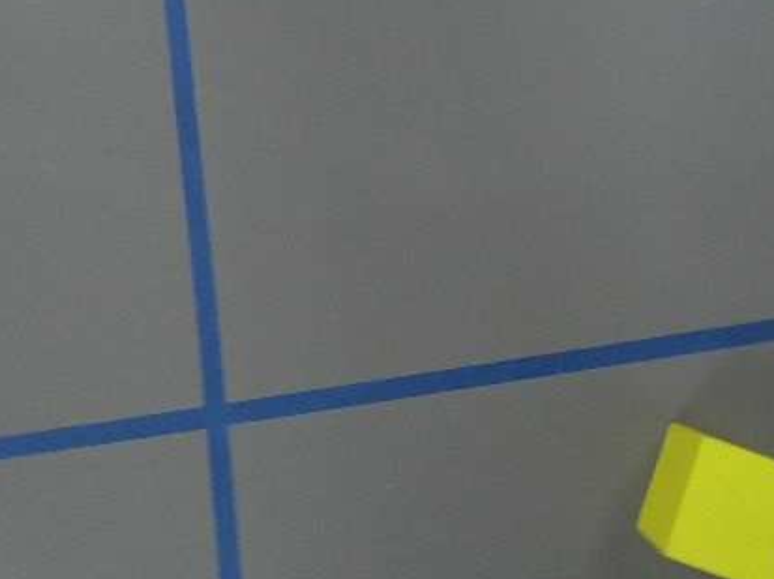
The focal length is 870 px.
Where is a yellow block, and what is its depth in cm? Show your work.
Pixel: (724, 508)
Opposite edges: (704, 570), (747, 450)
Apparent size = √((747 - 704)² + (570 - 450)²) = 127 px
Physical size ≈ 5.1 cm
Distance from the camera = focal length · physical size / apparent size = 870 · 5.1 / 127 = 34.9 cm
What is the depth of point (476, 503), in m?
0.400
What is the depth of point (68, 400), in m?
0.405
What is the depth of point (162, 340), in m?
0.409
